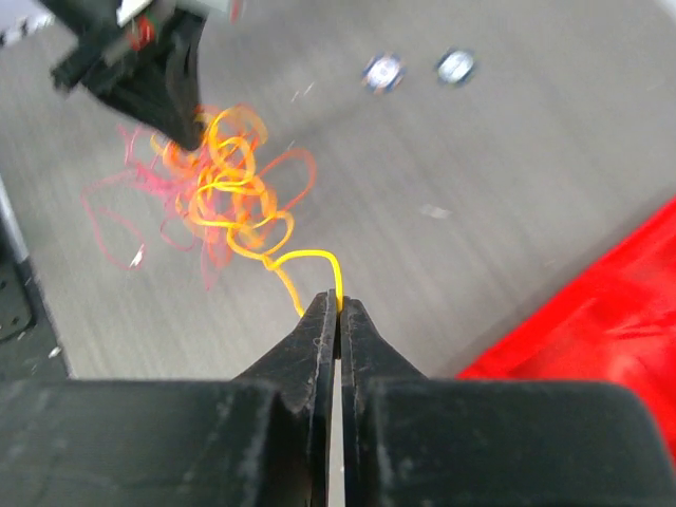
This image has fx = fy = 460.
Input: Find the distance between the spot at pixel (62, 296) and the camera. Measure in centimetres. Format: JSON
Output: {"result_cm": 44.9}
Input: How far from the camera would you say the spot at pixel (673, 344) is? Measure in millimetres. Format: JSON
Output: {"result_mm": 320}
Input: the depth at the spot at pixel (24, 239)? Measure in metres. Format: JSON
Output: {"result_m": 0.469}
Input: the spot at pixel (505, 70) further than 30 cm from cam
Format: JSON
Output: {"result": true}
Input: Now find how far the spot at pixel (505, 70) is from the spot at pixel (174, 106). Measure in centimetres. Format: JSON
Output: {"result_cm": 33.0}
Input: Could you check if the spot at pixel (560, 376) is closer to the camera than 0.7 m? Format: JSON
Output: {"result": true}
